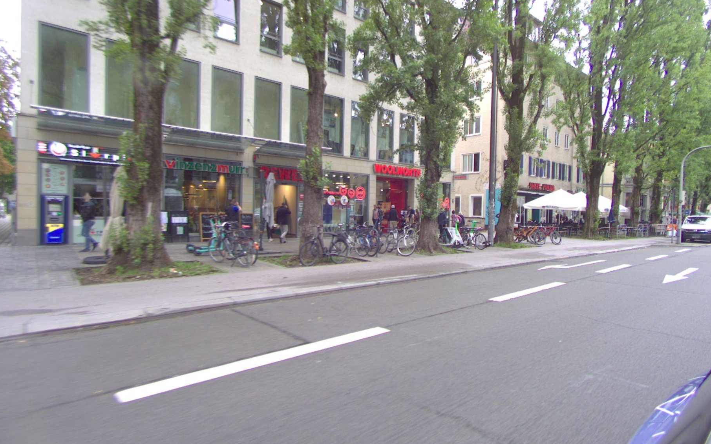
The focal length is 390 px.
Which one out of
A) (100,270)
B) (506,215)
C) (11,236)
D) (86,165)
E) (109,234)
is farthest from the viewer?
(506,215)

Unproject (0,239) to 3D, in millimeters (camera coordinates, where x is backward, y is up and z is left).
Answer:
(-14818, -651, 13474)

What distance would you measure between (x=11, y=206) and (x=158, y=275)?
817 cm

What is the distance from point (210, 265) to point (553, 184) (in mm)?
32789

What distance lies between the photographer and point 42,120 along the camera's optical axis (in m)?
13.0

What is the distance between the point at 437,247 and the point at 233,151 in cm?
967

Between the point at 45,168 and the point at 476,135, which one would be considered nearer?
the point at 45,168

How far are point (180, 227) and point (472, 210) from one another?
24.7 m

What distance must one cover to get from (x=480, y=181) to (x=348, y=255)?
74.8ft

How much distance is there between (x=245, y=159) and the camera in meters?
17.6

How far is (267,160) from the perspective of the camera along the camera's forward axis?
59.8ft

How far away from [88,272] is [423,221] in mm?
11228

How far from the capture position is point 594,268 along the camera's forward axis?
1173 cm

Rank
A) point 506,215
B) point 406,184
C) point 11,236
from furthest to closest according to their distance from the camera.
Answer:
point 406,184 > point 506,215 > point 11,236

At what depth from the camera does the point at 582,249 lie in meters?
18.1

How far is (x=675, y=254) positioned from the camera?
55.2ft

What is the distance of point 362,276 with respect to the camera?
362 inches

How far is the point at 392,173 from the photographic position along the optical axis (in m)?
23.4

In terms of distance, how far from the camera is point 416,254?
45.6 feet

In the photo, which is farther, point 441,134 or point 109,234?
point 441,134

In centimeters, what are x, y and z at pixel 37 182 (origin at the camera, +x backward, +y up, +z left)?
(-1299, 126, 1060)

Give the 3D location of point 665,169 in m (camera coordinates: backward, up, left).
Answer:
(-36.96, 4.81, -29.46)
